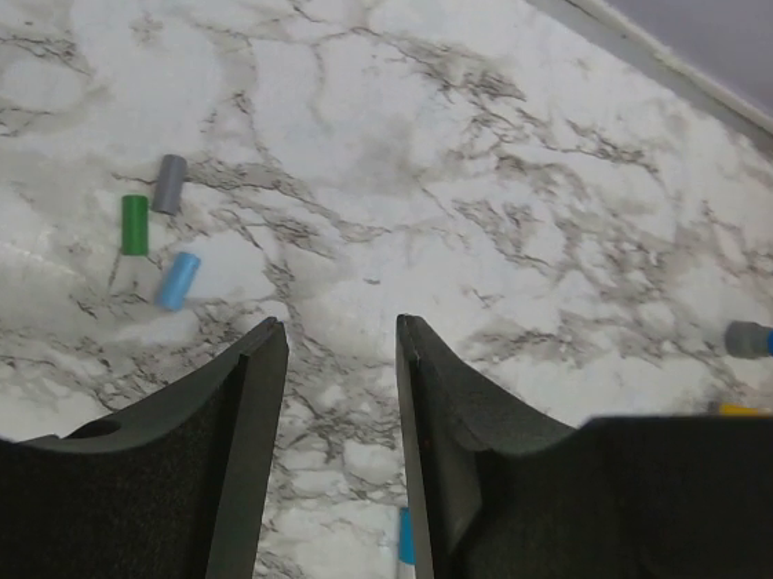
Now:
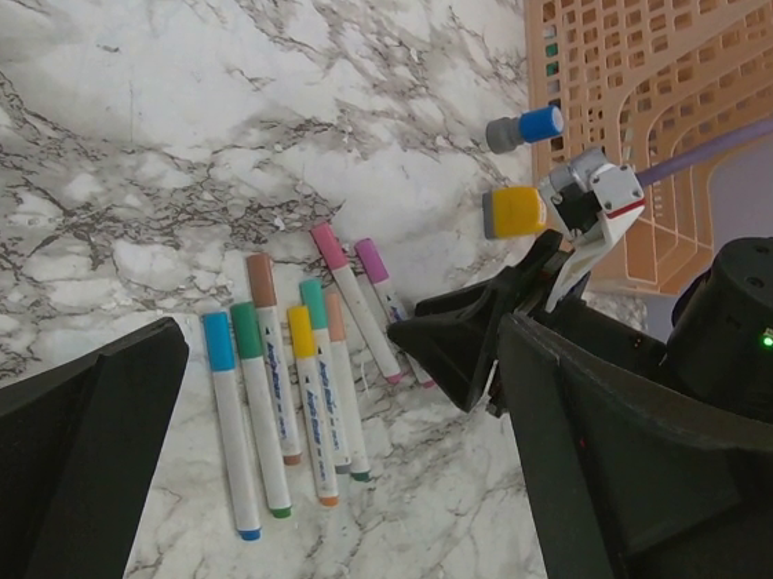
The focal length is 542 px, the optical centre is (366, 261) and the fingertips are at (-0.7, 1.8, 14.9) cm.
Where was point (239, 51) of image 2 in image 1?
[476, 272]
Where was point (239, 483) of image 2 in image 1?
out of view
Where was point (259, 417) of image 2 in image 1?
out of view
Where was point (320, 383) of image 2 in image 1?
out of view
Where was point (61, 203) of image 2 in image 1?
[314, 408]
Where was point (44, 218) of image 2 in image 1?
[300, 420]
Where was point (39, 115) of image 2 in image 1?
[313, 339]
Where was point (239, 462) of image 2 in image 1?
out of view
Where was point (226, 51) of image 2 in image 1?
[465, 273]
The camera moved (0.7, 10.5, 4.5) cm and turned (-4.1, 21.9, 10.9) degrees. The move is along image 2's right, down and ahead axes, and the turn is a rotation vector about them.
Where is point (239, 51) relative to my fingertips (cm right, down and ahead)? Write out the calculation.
In image 1: (476, 272)
Lens distortion: small
Without the rotation = (476, 272) rotated by (4.1, -21.9, -10.9) degrees = (264, 232)
Disparity in y = 232 - 51 = 181 px
Pixels from centre = 232 - 261 = -29 px
Depth = (focal length * move down - pixels from centre * move ahead) / disparity = (542 * 10.5 - (-29) * 4.5) / 181 = (5691 - (-130.5)) / 181 = 5821.5 / 181 = 32.2 cm
Right of the camera = (x - centre x) * depth / focal length = (239 - 366) * 32.2 / 542 = -7.5 cm
Down from the camera = (y - centre y) * depth / focal length = (51 - 261) * 32.2 / 542 = -12.5 cm
Offset = (right, down, depth) - fingertips = (-7.5, -12.5, 32.2) - (-0.7, 1.8, 14.9) = (-6.8, -14.3, 17.3) cm
If I closed now, would that point be between the fingertips? no
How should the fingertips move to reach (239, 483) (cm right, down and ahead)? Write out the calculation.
In image 1: out of view, so can't triangulate
Depth by eye ≈ 28.3 cm
Right of the camera = (x - centre x) * depth / focal length = (239 - 366) * 28.3 / 542 = -6.6 cm
Down from the camera = (y - centre y) * depth / focal length = (483 - 261) * 28.3 / 542 = 11.6 cm
Offset = (right, down, depth) - fingertips = (-6.6, 11.6, 28.3) - (-0.7, 1.8, 14.9) = (-5.9, 9.8, 13.4) cm
If I closed now, would that point be between the fingertips? no
